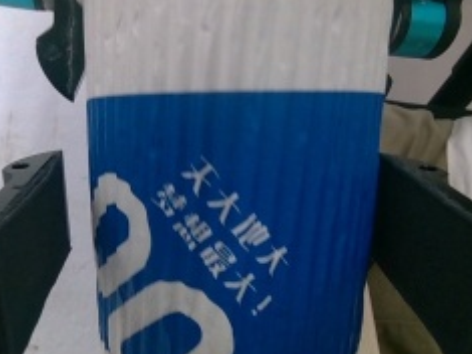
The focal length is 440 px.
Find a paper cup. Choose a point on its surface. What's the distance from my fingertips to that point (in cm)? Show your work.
Where the fingertips would meet: at (216, 203), depth ≈ 11.4 cm
Paper cup: at (236, 19), depth ≈ 5.8 cm
Forward = object depth - fingertip depth = 5.8 - 11.4 = -5.6 cm
Right of the fingertips ≈ -0.2 cm
Down from the fingertips ≈ -2.8 cm
Total distance = √(forward² + right² + down²) = √((-5.6)² + (-0.2)² + (-2.8)²) = 6.3 cm
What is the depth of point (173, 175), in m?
0.06
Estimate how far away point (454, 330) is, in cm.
7.2
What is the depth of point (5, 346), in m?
0.07
